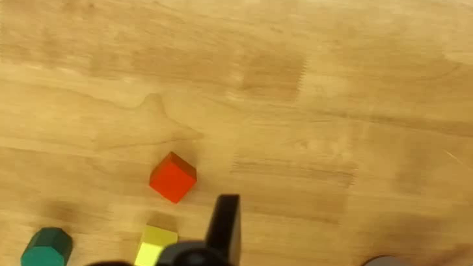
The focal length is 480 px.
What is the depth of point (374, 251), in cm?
55.2
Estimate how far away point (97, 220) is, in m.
0.48
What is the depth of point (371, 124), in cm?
49.5
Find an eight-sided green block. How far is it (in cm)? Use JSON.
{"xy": [45, 257], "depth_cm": 43.8}
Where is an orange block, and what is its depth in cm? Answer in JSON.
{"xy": [172, 181], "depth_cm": 44.6}
